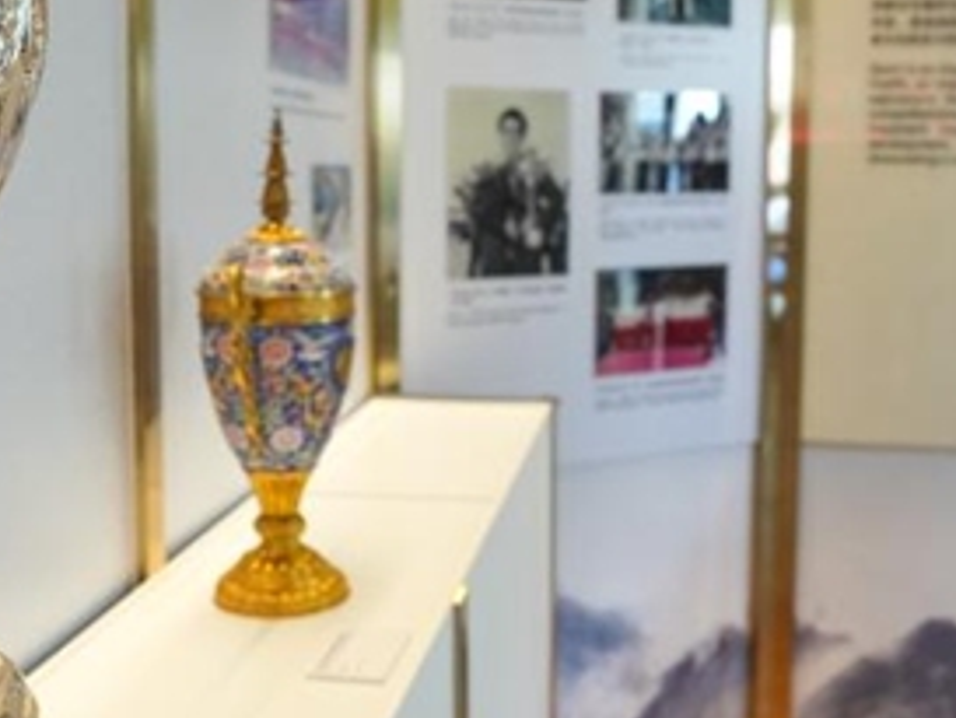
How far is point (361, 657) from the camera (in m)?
0.97
